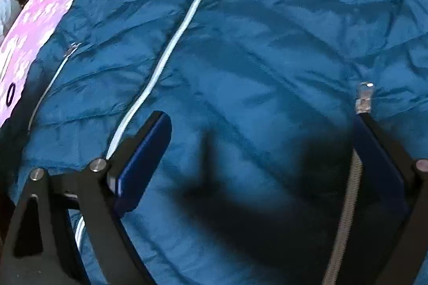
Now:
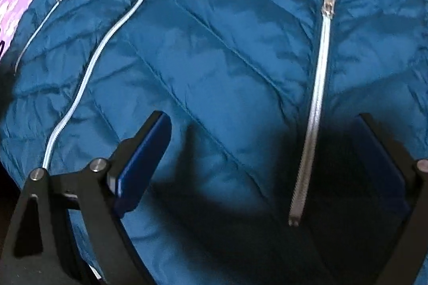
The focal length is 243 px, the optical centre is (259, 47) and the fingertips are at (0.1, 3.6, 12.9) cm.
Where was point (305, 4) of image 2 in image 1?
[340, 101]
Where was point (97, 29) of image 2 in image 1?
[110, 112]
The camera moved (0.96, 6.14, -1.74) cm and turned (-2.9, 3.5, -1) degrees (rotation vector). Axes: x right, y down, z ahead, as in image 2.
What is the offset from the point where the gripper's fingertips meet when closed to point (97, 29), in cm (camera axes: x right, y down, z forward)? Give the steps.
In image 1: (110, 112)
Lens distortion: too large to triangulate
Depth by eye ≈ 18.8 cm
Right of the camera ≈ -15.0 cm
Down from the camera ≈ -1.6 cm
From the fingertips = (right, down, depth) - fingertips = (-15.0, -1.6, 18.8) - (0.1, 3.6, 12.9) = (-15.1, -5.2, 5.9) cm
Between the fingers? no
